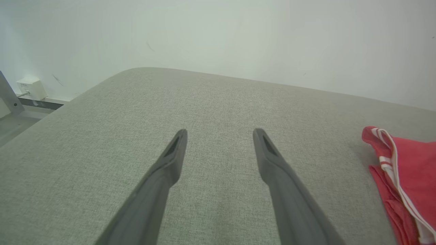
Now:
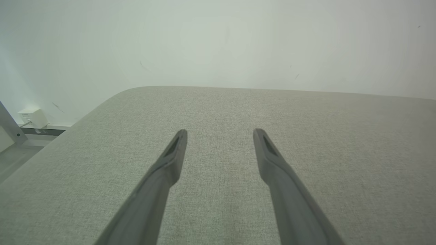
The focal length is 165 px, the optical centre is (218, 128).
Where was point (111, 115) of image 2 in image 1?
[115, 92]
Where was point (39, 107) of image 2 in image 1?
[38, 79]
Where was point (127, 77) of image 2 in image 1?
[132, 56]
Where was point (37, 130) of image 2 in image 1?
[35, 102]
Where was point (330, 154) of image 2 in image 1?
[337, 152]
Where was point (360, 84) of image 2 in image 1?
[367, 89]
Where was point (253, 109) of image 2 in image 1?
[262, 100]
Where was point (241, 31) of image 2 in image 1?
[255, 21]
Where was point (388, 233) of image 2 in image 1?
[389, 233]
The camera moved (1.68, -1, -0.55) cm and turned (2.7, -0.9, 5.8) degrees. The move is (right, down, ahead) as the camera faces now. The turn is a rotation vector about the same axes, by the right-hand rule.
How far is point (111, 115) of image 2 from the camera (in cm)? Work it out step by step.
In image 1: (115, 92)
Lens distortion: small
With the camera's turn undone = (115, 92) rotated by (-2.7, 0.9, -5.8) degrees = (117, 111)
Parallax in x = 117 - 111 = 6 px, too small to triangulate
Estimated depth ≈ 33.7 cm
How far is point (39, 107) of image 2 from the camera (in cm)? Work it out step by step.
In image 1: (38, 79)
Lens distortion: too large to triangulate
Estimated depth ≈ 70.7 cm
